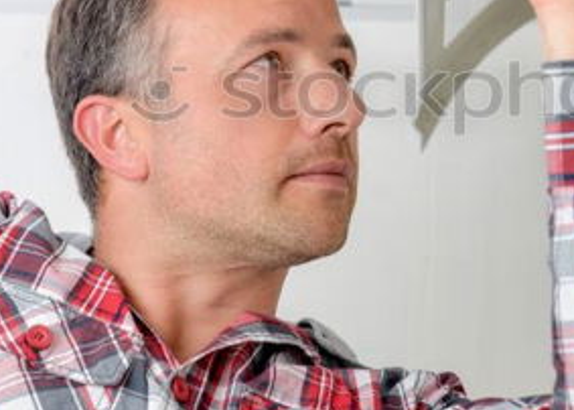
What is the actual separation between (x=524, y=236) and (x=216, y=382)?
0.57 meters

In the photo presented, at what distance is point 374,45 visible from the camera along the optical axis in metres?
1.86

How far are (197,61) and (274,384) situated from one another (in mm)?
266

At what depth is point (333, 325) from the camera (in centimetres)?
165

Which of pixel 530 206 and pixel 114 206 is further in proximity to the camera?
pixel 530 206

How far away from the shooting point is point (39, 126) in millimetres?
1795

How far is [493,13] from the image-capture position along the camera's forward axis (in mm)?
1456

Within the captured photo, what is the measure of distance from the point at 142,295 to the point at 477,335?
470 millimetres

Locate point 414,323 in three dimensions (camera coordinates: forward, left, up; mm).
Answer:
(1615, -138, -128)

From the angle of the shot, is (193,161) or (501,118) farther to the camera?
(501,118)

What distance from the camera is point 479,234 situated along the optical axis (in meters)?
1.64

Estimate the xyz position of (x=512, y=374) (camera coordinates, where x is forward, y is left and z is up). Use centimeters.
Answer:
(155, -23, -18)

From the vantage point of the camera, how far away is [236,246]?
1201mm

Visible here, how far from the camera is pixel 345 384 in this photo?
118 cm

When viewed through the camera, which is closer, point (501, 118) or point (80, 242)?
point (80, 242)

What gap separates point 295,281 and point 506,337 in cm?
24

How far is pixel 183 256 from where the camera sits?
48.1 inches

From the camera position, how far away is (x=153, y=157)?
1.24 meters

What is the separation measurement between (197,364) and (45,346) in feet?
0.37

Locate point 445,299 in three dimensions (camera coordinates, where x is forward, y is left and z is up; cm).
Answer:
(162, -17, -10)

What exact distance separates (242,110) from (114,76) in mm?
140
